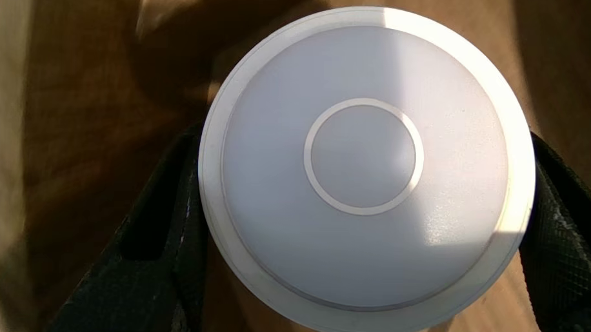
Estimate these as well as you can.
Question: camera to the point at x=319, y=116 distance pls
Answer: 3.4 in.

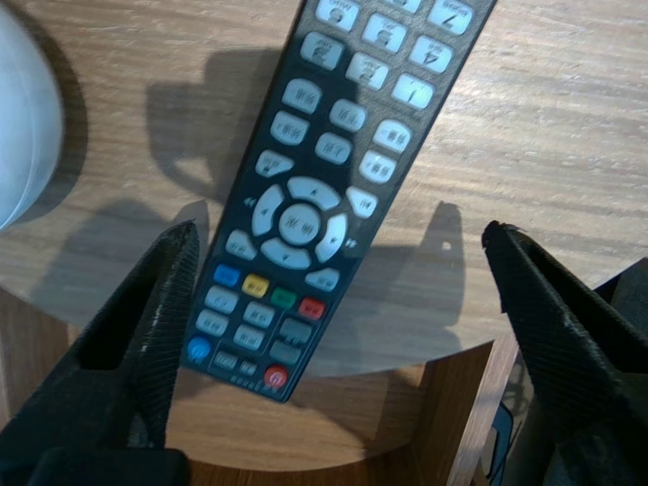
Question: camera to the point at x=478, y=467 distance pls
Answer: 10.0 in.

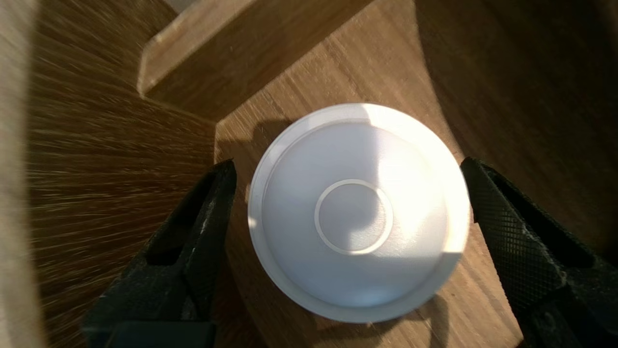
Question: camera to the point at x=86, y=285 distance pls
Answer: 3.5 in.

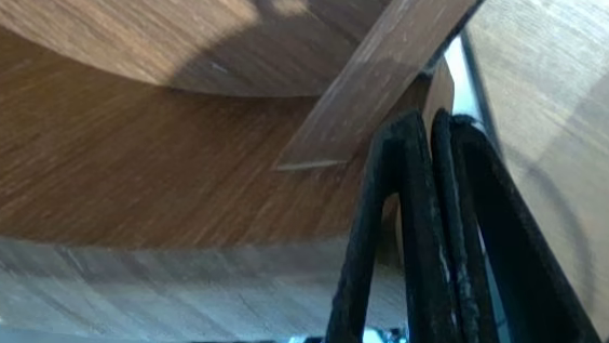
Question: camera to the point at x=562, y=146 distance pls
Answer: 26.1 in.

